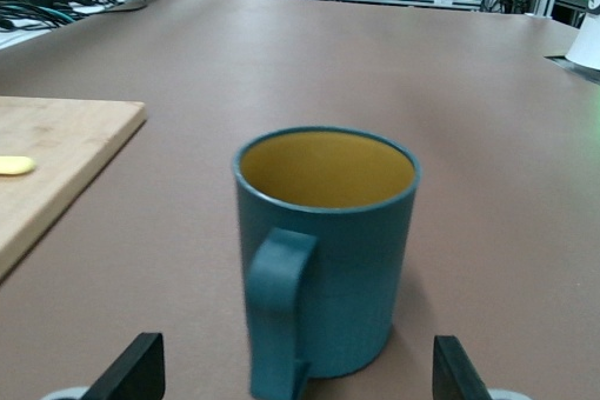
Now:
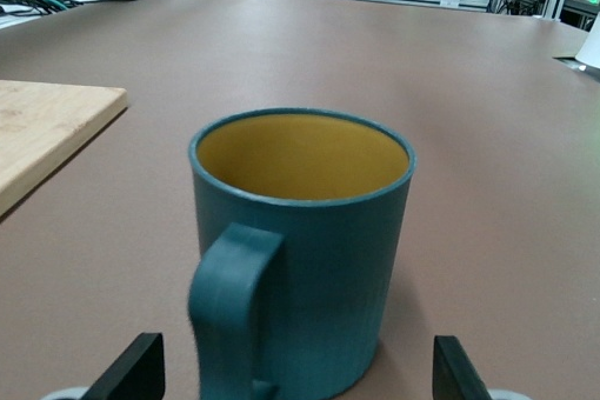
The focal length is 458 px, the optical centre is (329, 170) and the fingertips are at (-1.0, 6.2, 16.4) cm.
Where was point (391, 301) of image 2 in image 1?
[401, 292]
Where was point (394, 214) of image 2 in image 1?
[404, 218]
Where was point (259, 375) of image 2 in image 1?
[295, 352]
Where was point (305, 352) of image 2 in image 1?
[332, 334]
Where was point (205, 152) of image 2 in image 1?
[246, 168]
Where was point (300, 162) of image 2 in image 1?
[321, 171]
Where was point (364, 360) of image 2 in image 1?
[380, 341]
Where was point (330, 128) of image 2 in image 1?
[346, 144]
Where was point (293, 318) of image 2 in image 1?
[323, 305]
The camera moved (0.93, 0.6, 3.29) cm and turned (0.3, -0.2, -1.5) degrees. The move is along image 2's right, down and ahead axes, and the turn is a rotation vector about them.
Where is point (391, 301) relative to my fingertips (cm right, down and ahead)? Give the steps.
Same point in image 1: (401, 292)
Lens distortion: small
Without the rotation = (401, 292) rotated by (-0.3, 0.2, 1.5) degrees = (399, 297)
Disparity in x = 399 - 391 = 8 px, too small to triangulate
Depth ≈ 23.5 cm
Right of the camera = (x - centre x) * depth / focal length = (391 - 329) * 23.5 / 458 = 3.2 cm
Down from the camera = (y - centre y) * depth / focal length = (301 - 170) * 23.5 / 458 = 6.7 cm
Offset = (right, down, depth) - fingertips = (3.2, 6.7, 23.5) - (-1.0, 6.2, 16.4) = (4.2, 0.5, 7.1) cm
Would the fingertips close on that exact spot? no
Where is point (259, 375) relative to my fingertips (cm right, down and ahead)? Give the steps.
Same point in image 1: (295, 352)
Lens distortion: small
Without the rotation = (295, 352) rotated by (-0.3, 0.2, 1.5) degrees = (292, 354)
Disparity in x = 292 - 259 = 33 px
Pixels from centre = 292 - 329 = -37 px
Depth = (focal length * move right - pixels from centre * move ahead) / disparity = (458 * 0.93 - (-37) * 3.29) / 33 = (425.94 - (-121.73)) / 33 = 547.67 / 33 = 16.6 cm
Right of the camera = (x - centre x) * depth / focal length = (259 - 329) * 16.6 / 458 = -2.5 cm
Down from the camera = (y - centre y) * depth / focal length = (375 - 170) * 16.6 / 458 = 7.4 cm
Offset = (right, down, depth) - fingertips = (-2.5, 7.4, 16.6) - (-1.0, 6.2, 16.4) = (-1.5, 1.2, 0.2) cm
Would the fingertips close on that exact spot? maybe
